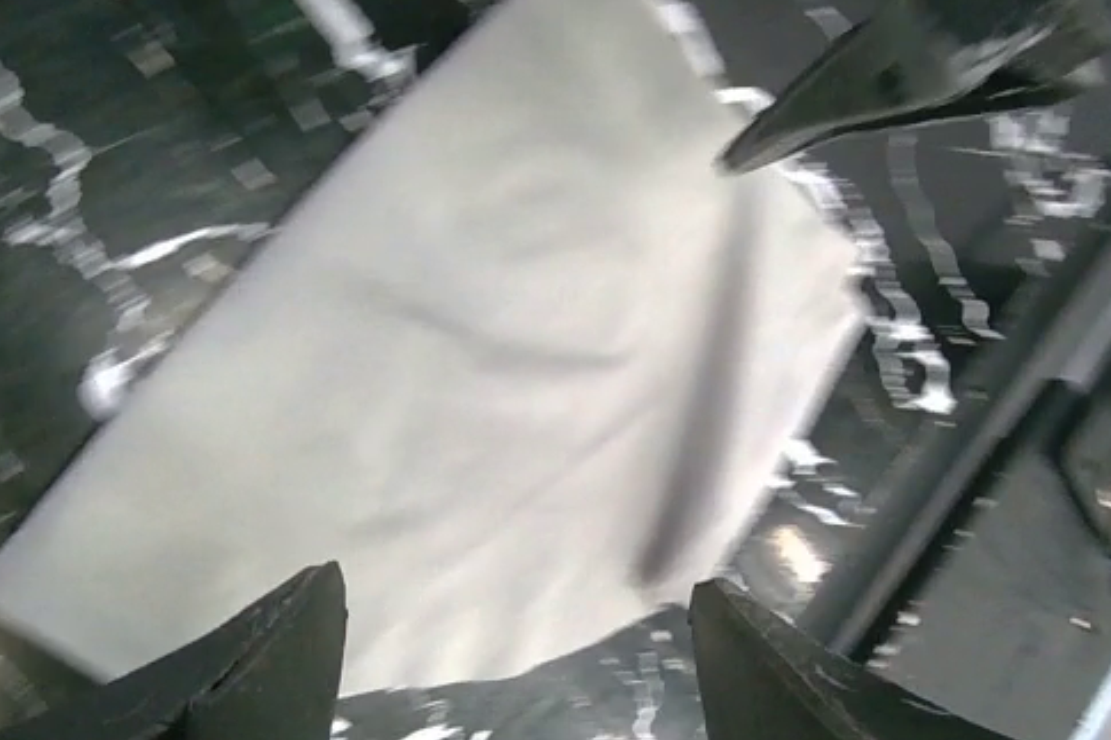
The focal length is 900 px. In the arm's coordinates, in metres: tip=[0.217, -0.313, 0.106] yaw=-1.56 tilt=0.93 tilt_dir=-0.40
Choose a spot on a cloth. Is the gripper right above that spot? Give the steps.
Cloth: at (509, 379)
Spot straight below the gripper: (359, 541)
Offset right in the picture ≈ 0.040 m
Offset up in the picture ≈ 0.043 m
Picture right, in the arm's axes = (cos(yaw), sin(yaw)) = (cos(-1.56), sin(-1.56)) = (0.011, -1.000)
Picture up, in the arm's axes = (-sin(yaw), cos(yaw)) = (1.000, 0.011)
Move = offset right × picture right + offset up × picture up = 0.040 × (0.011, -1.000) + 0.043 × (1.000, 0.011) = (0.043, -0.040) m
Goal = tip + move = (0.217, -0.313) + (0.043, -0.040) = (0.260, -0.353) m
Distance to move = √(0.043² + (-0.040)²) = 0.059 m
Lined up (within 0.02 m)? 0.059 ≥ 0.02, so no
